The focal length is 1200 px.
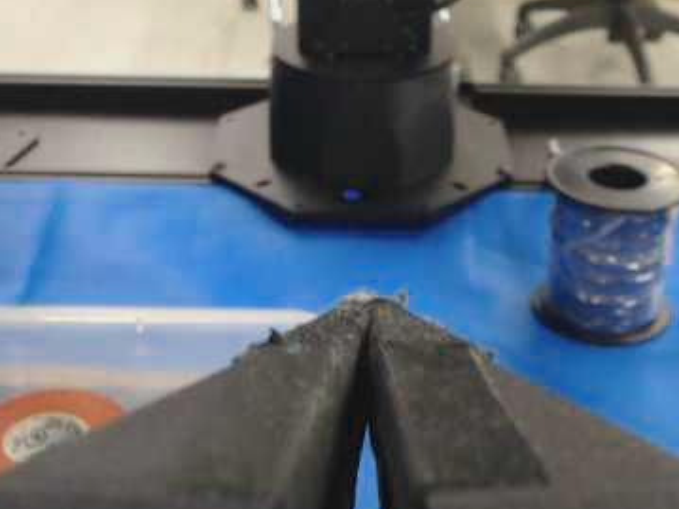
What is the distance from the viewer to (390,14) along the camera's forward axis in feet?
2.318

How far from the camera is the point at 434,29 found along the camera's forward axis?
74.3 centimetres

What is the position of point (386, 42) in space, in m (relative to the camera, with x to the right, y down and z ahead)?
(0.028, -0.126, 0.718)

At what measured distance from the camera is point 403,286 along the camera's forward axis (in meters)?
0.676

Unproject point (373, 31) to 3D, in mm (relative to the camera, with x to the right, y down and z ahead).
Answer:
(20, -131, 712)

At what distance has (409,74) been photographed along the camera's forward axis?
28.20 inches

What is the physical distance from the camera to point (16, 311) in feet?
1.656

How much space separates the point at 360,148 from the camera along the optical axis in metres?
0.736

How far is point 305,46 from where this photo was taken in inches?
28.67

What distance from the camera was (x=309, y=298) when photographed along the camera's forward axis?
2.184 ft

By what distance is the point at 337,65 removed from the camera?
2.364 feet
